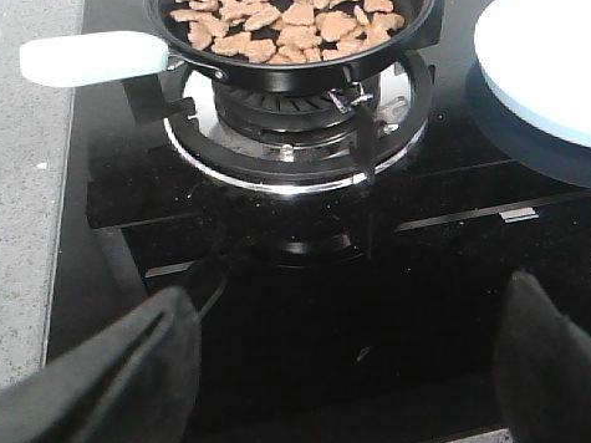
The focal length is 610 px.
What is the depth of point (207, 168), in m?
0.369
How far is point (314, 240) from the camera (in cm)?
33.9
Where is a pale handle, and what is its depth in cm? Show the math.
Pixel: (69, 61)
Edges: (20, 66), (168, 50)
Apparent size = √((168 - 20)² + (66 - 50)²) = 149 px
True size ≈ 6.3 cm
Depth = focal length × true size / apparent size = 610 × 6.3 / 149 = 25.8 cm
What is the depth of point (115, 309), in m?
0.309
